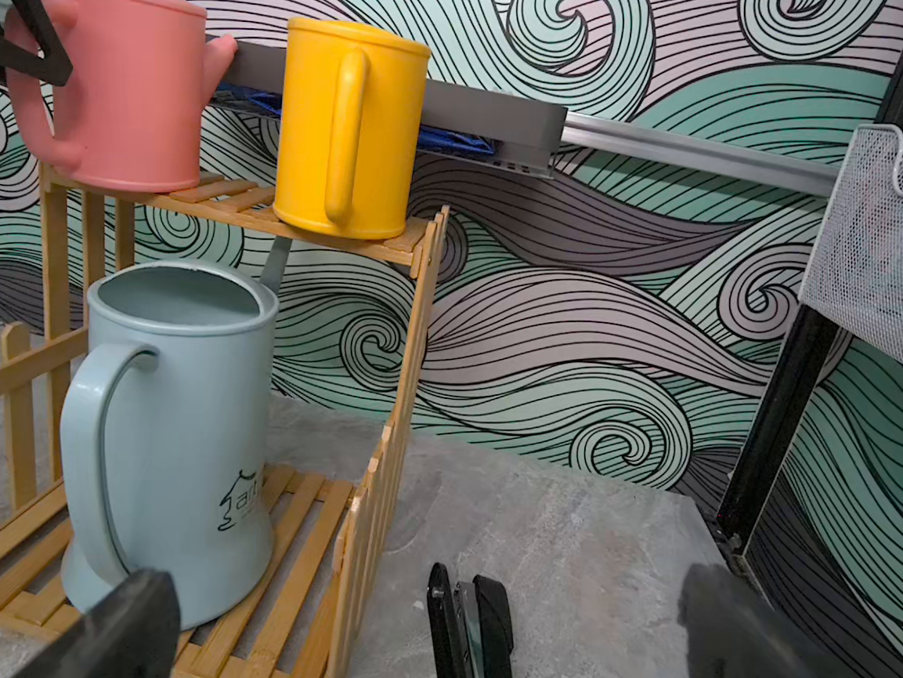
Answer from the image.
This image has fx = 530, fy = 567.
<question>How would the gripper need to translate, in its own coordinates, for its tips to touch the yellow can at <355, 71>? In cm, please. Tell me briefly.</question>
<answer>3.8 centimetres to the left, 5.9 centimetres up and 25.5 centimetres forward.</answer>
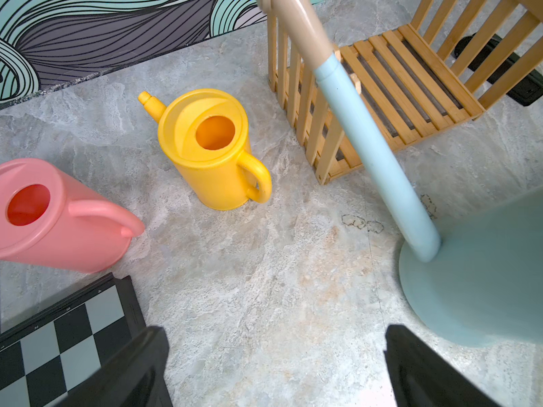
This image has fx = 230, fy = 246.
<question>How would the gripper need to translate, in its own coordinates, for its tips to touch the yellow container at <203, 122>? In cm, please. Tell me briefly.</question>
<answer>7.6 centimetres to the left, 5.4 centimetres up and 19.1 centimetres forward.</answer>
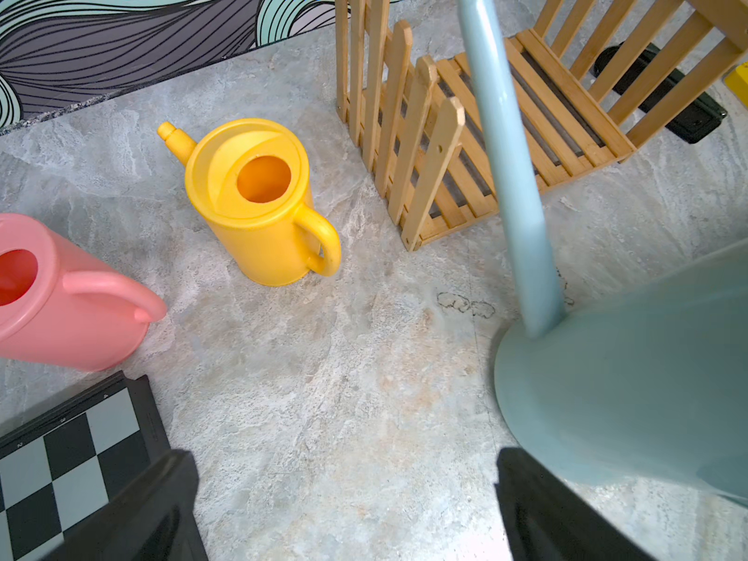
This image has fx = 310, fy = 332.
<question>How would the gripper need to translate, in its own coordinates, for its tips to touch the yellow container at <248, 162>? In cm, please. Tell me briefly.</question>
<answer>7.3 centimetres to the left, 5.8 centimetres up and 19.3 centimetres forward.</answer>
